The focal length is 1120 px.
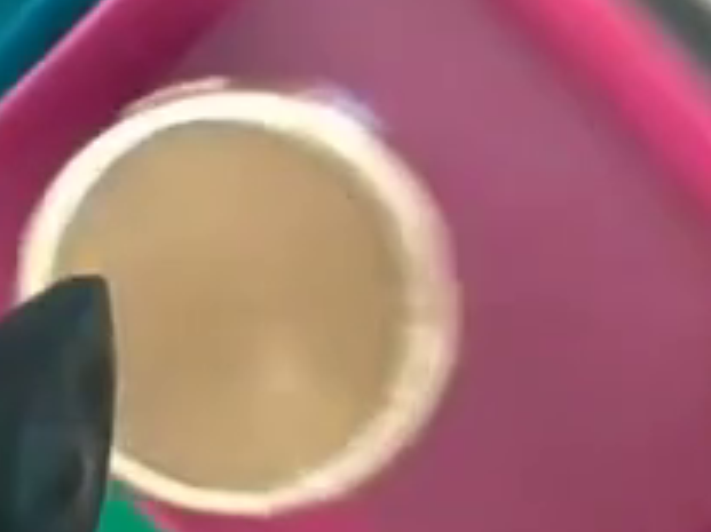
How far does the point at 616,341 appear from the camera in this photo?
0.883 feet

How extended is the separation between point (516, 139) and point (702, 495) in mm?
96

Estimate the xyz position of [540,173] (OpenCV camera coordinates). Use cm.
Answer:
(4.3, -2.2, 26.2)

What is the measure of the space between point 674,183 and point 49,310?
0.627 feet

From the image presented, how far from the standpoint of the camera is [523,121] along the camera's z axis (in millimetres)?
260

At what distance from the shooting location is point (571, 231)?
26.5 cm

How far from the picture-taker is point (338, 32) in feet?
0.843

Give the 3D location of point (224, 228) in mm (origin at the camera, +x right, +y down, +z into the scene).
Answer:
(-17, -5, 147)

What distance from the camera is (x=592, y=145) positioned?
10.26 inches

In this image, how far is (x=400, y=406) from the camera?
0.151m

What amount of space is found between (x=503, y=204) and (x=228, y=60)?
73 millimetres

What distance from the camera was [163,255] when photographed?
0.487ft

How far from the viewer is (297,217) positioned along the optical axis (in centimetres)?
14.6

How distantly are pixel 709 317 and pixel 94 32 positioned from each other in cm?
15.7

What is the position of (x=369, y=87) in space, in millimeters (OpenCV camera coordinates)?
(3, -42, 259)

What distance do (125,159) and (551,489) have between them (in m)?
0.165

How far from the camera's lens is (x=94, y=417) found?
0.324ft

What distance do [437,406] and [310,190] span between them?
13.7 cm
